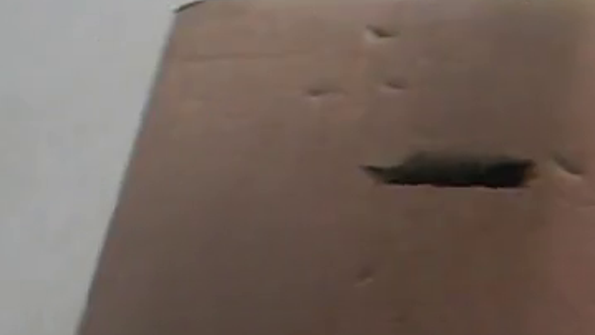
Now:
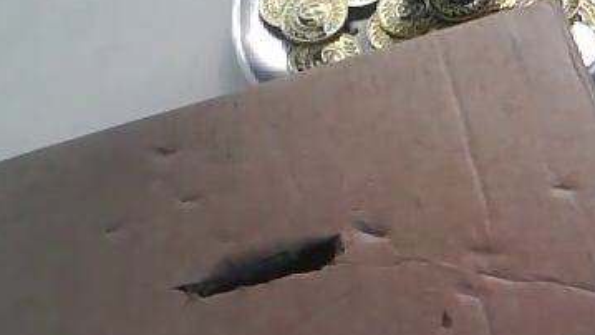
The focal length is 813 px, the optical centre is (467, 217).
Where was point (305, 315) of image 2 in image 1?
[486, 227]
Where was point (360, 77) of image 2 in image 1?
[590, 15]
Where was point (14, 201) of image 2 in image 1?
[222, 41]
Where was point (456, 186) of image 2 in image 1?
out of view
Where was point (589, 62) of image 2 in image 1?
out of view
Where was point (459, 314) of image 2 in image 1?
out of view
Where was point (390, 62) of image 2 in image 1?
out of view
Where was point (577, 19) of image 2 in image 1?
out of view
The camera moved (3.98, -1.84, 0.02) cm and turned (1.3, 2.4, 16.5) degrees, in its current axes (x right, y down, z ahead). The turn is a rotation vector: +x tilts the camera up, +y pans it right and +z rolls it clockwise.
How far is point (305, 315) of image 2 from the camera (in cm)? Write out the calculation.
Same point in image 1: (486, 227)
Lens distortion: small
Without the rotation = (486, 227) rotated by (-1.3, -2.4, -16.5) degrees = (457, 244)
Parallax in x = 457 − 305 = 152 px
Pixels from centre = 457 − 467 = -10 px
Depth = (focal length × move right − pixels from centre × move ahead) ÷ parallax = (813 × 3.98 − (-10) × 0.02) ÷ 152 = (3235.74 − (-0.2)) ÷ 152 = 3235.94 ÷ 152 = 21.3 cm
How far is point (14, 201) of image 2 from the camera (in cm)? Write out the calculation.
Same point in image 1: (222, 41)
Lens distortion: small
Without the rotation = (222, 41) rotated by (-1.3, -2.4, -16.5) degrees = (148, 140)
Parallax in x = 148 − 14 = 134 px
Pixels from centre = 148 − 467 = -319 px
Depth = (focal length × move right − pixels from centre × move ahead) ÷ parallax = (813 × 3.98 − (-319) × 0.02) ÷ 134 = (3235.74 − (-6.38)) ÷ 134 = 3242.12 ÷ 134 = 24.2 cm
